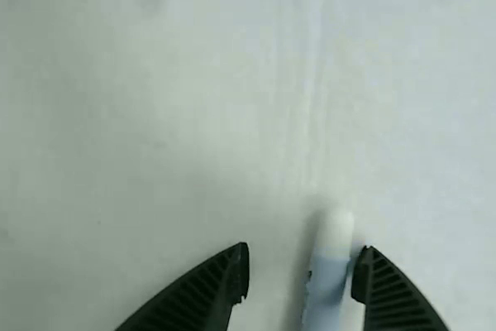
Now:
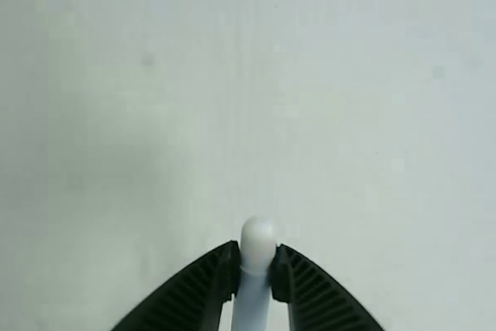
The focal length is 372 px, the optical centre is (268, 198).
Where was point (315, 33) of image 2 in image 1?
out of view
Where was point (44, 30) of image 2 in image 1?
out of view
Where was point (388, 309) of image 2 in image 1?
out of view
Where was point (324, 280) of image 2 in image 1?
on the gripper
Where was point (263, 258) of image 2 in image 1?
moved
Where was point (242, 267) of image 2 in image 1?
moved
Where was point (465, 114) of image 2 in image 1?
out of view
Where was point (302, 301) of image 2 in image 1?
on the gripper
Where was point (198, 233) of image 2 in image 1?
hidden
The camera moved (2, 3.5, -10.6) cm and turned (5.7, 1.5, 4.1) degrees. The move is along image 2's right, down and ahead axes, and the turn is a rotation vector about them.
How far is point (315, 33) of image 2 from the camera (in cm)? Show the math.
In image 1: out of view, so can't triangulate
Depth ≈ 24.2 cm
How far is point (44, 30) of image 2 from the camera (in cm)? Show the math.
In image 1: out of view, so can't triangulate
Depth ≈ 22.8 cm
